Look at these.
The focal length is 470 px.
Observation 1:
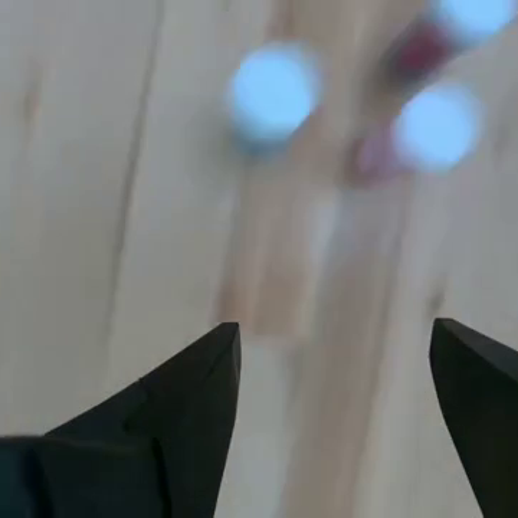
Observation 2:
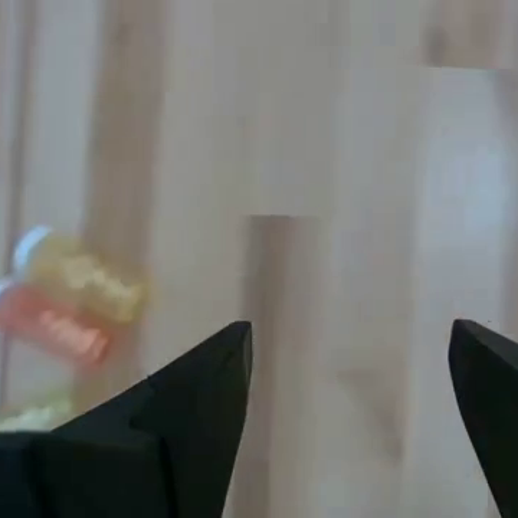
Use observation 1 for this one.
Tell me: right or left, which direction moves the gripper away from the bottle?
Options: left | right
left
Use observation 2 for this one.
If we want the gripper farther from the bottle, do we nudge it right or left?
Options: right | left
right
